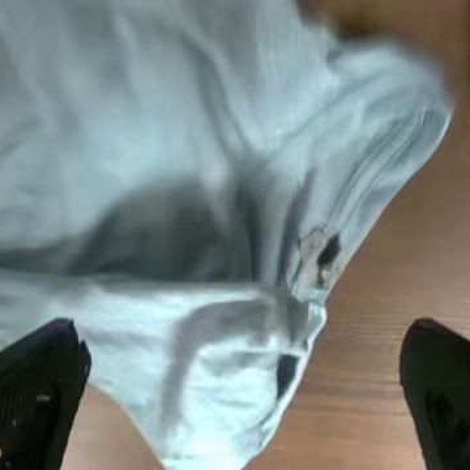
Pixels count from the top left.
Estimate the distance from the fingertips to the cloth at pixel (122, 165).

183 millimetres

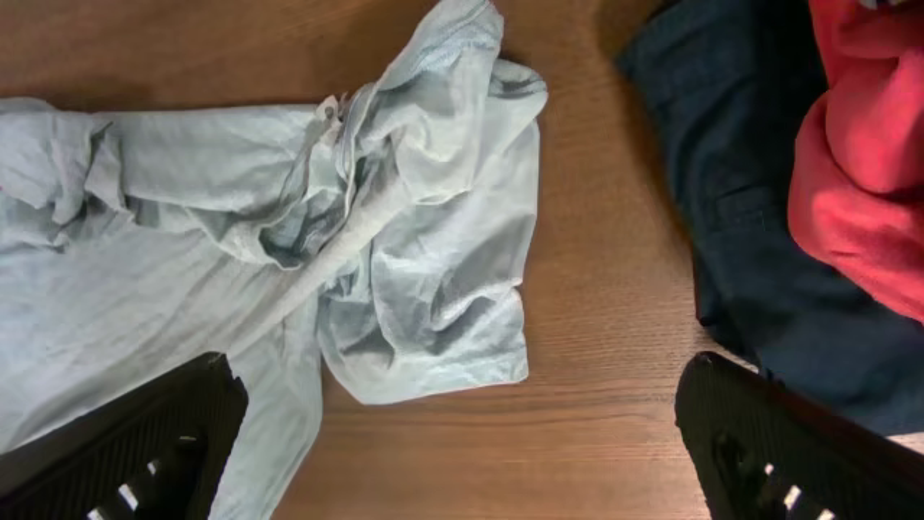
Estimate the distance from the fingertips to the navy garment at pixel (719, 62).

204 millimetres

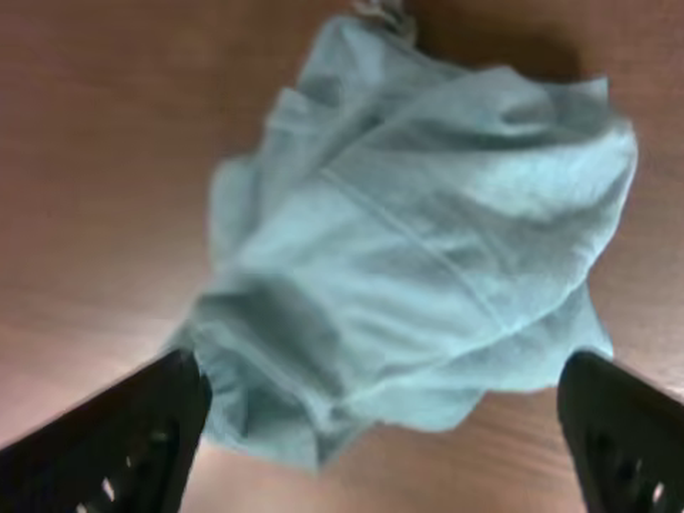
Estimate the distance from the fingertips to the cloth at pixel (415, 213).

73 millimetres

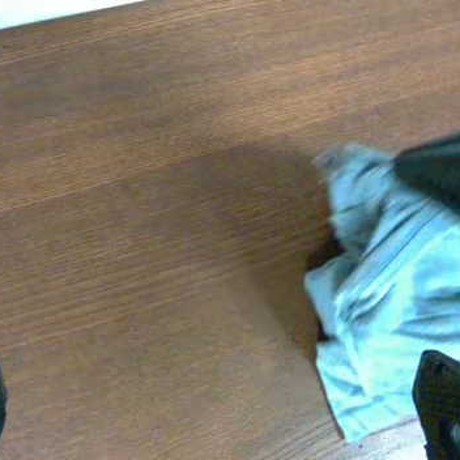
Estimate the distance from the fingertips to the cloth at pixel (416, 292).

258 millimetres

